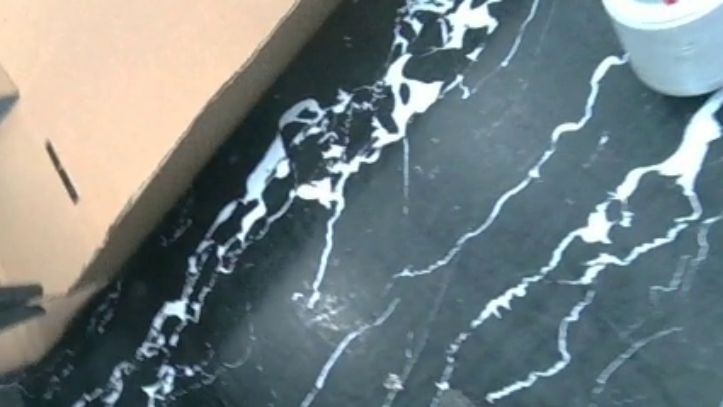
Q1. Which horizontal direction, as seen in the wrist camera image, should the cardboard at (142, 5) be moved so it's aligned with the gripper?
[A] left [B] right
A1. [B] right

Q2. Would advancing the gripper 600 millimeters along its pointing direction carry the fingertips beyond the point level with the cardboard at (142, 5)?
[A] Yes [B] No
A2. [A] Yes

